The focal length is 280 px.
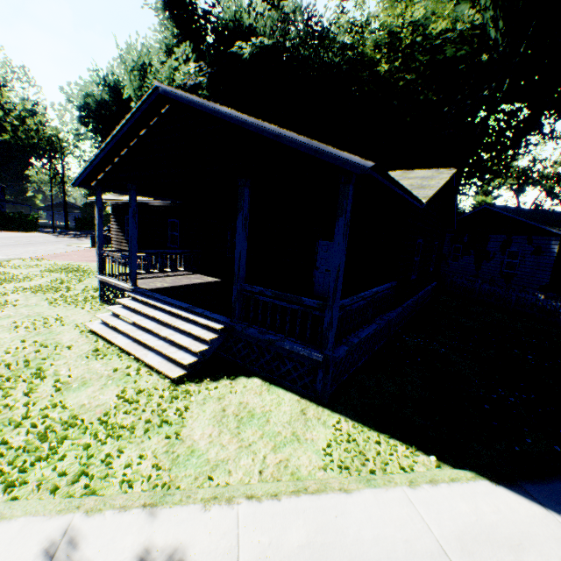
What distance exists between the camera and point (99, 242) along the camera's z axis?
10.9 m

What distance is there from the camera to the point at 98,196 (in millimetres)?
10617

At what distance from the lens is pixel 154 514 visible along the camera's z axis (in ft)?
10.5

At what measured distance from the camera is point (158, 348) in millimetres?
6746

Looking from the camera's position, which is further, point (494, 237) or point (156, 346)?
point (494, 237)

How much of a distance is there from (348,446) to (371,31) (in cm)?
2363

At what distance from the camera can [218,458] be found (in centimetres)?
416

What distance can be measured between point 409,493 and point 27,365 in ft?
25.3

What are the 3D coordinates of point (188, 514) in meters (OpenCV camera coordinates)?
(-1.07, 2.69, 3.23)

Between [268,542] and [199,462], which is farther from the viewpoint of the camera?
[199,462]

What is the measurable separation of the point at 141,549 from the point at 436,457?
427 cm

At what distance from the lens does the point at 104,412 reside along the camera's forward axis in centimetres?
482

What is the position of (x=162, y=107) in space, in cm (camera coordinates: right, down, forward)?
(-322, -473, 766)

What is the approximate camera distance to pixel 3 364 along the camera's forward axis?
6180 mm

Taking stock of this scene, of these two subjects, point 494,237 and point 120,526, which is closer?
point 120,526

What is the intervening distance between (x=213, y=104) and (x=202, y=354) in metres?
5.47

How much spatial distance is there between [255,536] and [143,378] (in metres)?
4.13

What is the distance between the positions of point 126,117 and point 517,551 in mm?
11250

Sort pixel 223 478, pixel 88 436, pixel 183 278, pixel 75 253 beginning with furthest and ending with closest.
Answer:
pixel 75 253, pixel 183 278, pixel 88 436, pixel 223 478

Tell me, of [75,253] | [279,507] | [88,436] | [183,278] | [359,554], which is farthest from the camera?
[75,253]

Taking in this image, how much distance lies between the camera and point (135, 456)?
160 inches

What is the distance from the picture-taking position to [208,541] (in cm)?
297

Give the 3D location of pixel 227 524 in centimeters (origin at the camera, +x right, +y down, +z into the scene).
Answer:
(-60, 275, 315)
